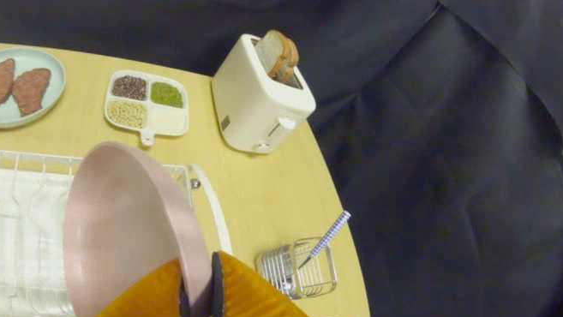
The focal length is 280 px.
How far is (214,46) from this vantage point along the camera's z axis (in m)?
0.664

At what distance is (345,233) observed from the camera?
0.604 meters

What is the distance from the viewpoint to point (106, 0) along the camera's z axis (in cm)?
41.4

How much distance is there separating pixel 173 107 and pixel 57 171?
0.276 m

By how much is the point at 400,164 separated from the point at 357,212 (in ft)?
0.915

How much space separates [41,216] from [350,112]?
1.073m

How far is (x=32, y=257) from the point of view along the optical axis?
20.9 centimetres

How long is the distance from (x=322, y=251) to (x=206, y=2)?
2.228 ft

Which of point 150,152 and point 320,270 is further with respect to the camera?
point 320,270

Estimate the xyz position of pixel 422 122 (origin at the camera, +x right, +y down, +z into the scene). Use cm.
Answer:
(50.3, -13.1, 86.6)

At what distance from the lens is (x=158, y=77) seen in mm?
531

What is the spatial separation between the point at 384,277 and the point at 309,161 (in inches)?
25.72

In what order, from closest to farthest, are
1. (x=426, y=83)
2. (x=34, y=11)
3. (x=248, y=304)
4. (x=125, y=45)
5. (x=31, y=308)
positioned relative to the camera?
(x=248, y=304) < (x=31, y=308) < (x=34, y=11) < (x=125, y=45) < (x=426, y=83)

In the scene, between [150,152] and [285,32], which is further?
[285,32]

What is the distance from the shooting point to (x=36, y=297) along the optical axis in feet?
0.597

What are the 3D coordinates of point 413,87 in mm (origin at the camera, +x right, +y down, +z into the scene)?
(493, -273, 880)

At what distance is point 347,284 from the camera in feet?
1.717

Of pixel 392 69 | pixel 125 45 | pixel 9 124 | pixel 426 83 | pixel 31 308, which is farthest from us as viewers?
pixel 392 69

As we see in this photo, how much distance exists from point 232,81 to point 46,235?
0.452 metres

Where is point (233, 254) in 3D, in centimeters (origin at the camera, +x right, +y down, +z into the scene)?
(-6.9, 17.8, 41.7)

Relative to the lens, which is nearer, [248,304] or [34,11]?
[248,304]

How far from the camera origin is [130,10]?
1.535ft

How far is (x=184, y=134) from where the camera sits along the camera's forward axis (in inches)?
19.54
